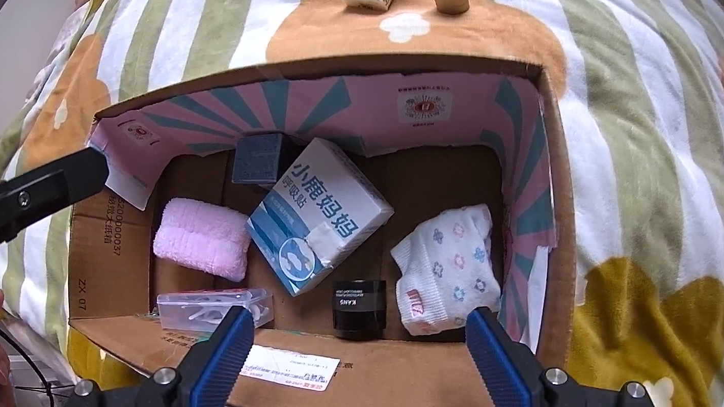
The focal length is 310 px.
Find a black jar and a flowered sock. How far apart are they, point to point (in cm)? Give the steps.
Black jar: pixel (360, 307), depth ≈ 18.5 cm
Flowered sock: pixel (447, 271), depth ≈ 16.5 cm
Gap in the image plane ≈ 5.3 cm
Depth gap = 18.5 − 16.5 = 2.0 cm
Straight-line distance = √(gap in the image plane² + depth gap²) = √(5.3² + 2.0²) = 5.7 cm
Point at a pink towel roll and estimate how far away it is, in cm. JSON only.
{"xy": [202, 238], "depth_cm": 21.1}
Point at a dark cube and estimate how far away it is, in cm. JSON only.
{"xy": [258, 159], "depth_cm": 20.4}
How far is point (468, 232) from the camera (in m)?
0.165
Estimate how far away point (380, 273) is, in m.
0.208
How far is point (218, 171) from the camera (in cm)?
24.6
